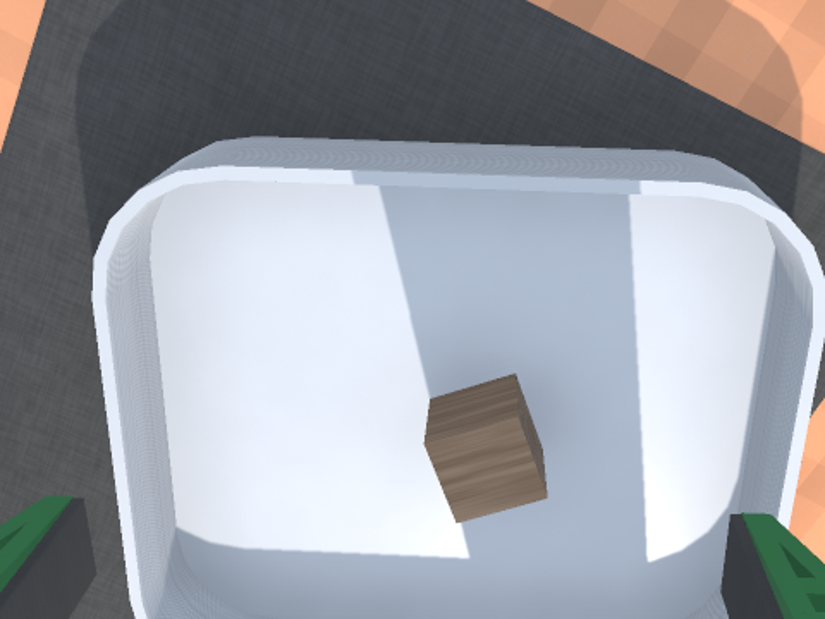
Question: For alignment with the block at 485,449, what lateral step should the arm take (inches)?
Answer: 0.4 inches right, approximately.

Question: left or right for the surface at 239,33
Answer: Left!

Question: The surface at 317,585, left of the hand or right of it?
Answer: It's left for the surface at 317,585.

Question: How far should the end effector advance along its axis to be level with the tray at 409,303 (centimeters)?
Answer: That'd be 21.7 centimeters.

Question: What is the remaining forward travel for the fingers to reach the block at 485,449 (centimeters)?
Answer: 18.1 centimeters or so.

